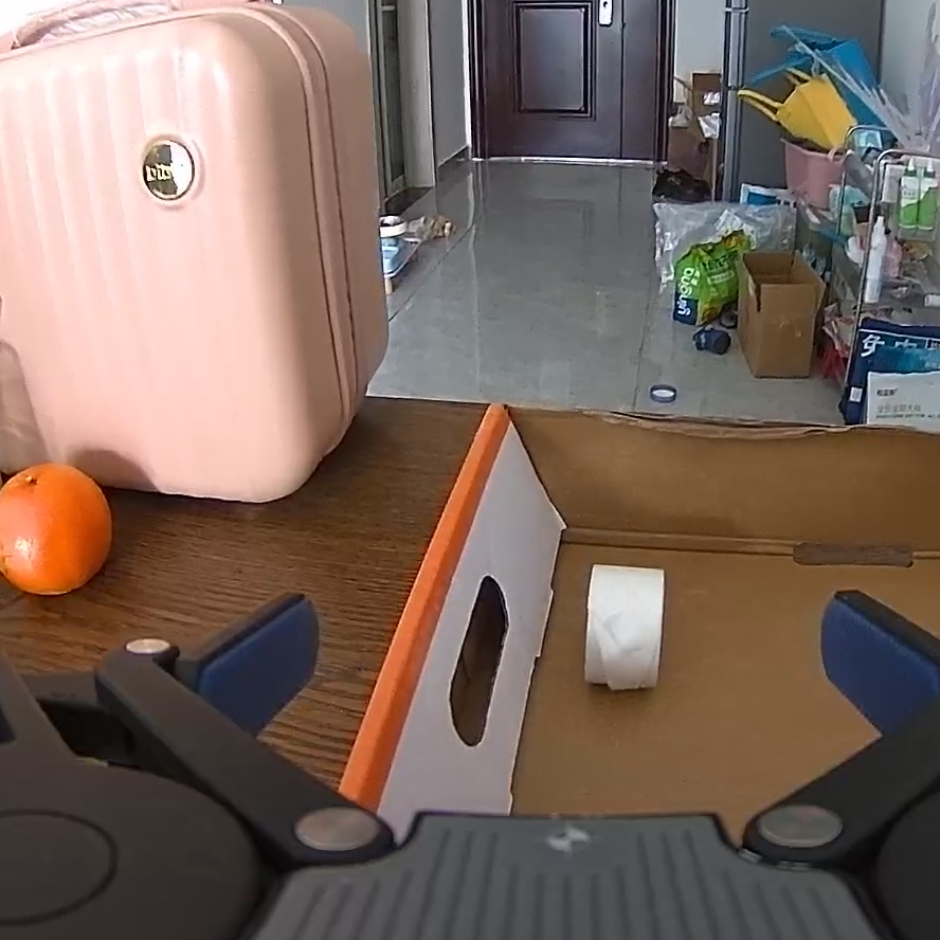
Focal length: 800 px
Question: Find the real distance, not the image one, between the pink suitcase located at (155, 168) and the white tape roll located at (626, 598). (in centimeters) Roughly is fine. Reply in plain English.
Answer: The real-world distance between the pink suitcase located at (155, 168) and the white tape roll located at (626, 598) is approximately 25cm.

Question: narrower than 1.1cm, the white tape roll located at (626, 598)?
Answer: No

